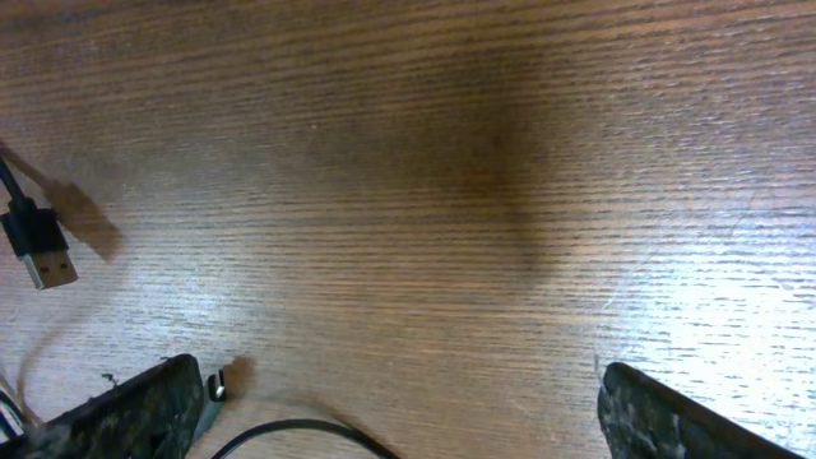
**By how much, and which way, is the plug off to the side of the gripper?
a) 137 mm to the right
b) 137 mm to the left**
b

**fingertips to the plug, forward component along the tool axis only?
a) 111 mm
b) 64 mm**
b

